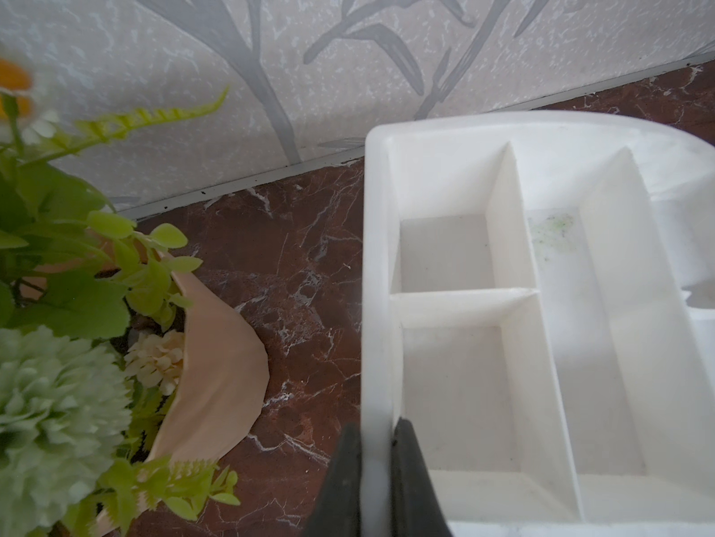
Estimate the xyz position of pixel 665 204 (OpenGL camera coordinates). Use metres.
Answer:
(0.171, 0.033, -0.154)

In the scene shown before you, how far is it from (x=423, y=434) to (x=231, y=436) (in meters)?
0.221

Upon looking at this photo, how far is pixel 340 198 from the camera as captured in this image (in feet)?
1.429

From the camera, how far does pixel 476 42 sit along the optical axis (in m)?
0.383

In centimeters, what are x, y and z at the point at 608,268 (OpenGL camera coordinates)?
(13.7, 0.0, -15.3)

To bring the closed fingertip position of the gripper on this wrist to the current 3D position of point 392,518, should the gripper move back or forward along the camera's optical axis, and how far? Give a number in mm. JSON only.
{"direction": "back", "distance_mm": 19}

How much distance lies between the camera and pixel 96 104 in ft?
1.176

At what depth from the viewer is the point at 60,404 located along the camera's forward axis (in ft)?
0.336

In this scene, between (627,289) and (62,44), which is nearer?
(627,289)

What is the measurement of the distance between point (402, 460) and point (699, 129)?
628mm

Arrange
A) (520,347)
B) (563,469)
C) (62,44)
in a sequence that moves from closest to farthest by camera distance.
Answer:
(563,469) → (520,347) → (62,44)

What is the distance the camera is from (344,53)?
1.194 feet

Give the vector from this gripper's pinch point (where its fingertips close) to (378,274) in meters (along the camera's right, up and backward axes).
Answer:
(0.001, 0.048, -0.015)

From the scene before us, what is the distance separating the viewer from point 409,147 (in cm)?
14.5

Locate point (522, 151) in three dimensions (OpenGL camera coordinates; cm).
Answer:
(8.3, 5.5, -14.5)

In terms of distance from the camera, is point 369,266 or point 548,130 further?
point 548,130

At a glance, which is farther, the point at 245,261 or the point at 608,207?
the point at 245,261

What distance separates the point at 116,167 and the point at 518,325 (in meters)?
0.523

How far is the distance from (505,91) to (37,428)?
0.573 m

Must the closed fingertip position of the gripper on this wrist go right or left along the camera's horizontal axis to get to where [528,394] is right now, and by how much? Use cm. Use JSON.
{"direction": "right", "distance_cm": 6.8}

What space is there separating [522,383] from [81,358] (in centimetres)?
17.5

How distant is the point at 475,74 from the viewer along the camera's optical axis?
42.1 centimetres

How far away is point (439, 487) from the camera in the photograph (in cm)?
11.9

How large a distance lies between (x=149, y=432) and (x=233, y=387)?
0.081 m

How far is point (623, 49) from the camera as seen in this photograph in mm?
432

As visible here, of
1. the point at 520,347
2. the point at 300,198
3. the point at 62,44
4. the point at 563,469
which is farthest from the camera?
the point at 300,198

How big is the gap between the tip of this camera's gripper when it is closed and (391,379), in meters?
0.017
